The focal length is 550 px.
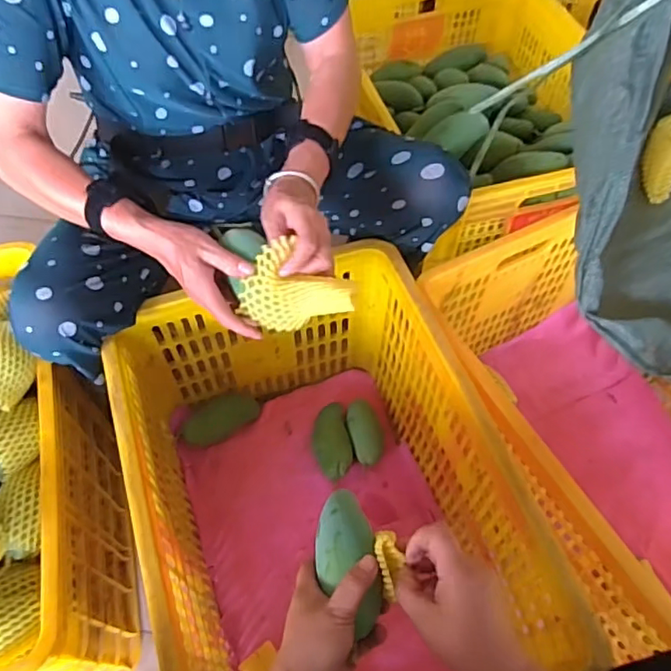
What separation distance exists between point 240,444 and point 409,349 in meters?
0.347

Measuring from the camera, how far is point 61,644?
517mm

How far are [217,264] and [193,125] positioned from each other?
276 millimetres

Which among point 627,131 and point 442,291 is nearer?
point 627,131

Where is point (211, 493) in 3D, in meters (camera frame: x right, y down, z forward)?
(-0.211, 0.270, 0.886)

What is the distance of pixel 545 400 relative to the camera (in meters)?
1.003

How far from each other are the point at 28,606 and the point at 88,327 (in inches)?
12.52

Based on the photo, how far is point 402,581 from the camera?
0.424 m

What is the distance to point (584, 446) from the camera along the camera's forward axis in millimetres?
963

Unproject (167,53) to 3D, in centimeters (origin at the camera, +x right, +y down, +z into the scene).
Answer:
(-19.0, -30.6, 66.1)

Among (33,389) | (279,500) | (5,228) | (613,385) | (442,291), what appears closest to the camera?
(33,389)

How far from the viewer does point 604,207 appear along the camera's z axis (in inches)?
18.74

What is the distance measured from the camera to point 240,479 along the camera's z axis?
2.985ft

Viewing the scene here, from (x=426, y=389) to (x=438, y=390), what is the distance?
0.165 ft

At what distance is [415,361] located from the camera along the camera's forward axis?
2.609 feet

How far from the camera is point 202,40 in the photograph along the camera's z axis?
2.202 feet

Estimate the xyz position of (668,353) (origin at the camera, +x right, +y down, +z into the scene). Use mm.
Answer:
(268, 19, 462)

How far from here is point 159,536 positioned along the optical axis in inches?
22.90

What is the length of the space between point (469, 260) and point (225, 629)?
0.651 metres

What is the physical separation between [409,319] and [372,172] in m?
0.201

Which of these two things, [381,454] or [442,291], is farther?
[381,454]

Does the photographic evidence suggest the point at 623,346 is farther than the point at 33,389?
No

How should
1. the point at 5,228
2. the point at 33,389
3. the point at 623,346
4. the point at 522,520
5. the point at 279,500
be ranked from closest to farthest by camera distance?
1. the point at 623,346
2. the point at 522,520
3. the point at 33,389
4. the point at 279,500
5. the point at 5,228
